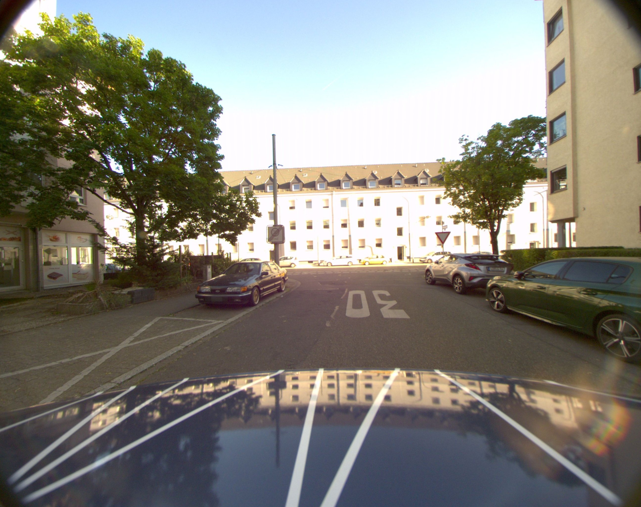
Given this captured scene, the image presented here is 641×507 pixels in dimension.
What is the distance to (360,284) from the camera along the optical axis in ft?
39.3

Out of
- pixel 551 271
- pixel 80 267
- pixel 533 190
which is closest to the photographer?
pixel 551 271

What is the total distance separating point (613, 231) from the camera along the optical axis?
31.6 feet

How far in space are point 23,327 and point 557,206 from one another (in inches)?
839

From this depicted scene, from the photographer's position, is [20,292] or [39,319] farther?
[20,292]

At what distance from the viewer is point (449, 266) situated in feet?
30.0

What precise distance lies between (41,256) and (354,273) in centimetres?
1842

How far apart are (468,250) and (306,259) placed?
23.8m

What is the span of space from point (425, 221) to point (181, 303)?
3334 cm

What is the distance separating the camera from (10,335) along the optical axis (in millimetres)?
4883

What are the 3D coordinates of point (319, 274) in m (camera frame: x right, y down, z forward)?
(-0.18, 1.51, 18.14)

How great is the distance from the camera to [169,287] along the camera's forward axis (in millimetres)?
8334

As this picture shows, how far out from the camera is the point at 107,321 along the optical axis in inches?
236

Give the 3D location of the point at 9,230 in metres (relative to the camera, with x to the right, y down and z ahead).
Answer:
(-14.44, -1.18, 10.41)

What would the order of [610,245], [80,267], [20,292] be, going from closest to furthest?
[610,245], [20,292], [80,267]

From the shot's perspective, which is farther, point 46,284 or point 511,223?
point 511,223

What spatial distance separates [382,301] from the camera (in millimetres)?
7673

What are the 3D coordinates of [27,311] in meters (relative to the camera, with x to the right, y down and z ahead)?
(-8.74, 1.65, 6.69)

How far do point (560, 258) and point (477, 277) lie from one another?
4206 mm

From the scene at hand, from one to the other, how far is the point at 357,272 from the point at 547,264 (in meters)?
11.4

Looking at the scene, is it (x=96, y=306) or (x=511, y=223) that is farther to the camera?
(x=511, y=223)

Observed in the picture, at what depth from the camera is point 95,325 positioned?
5607 millimetres

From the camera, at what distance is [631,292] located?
10.2 ft
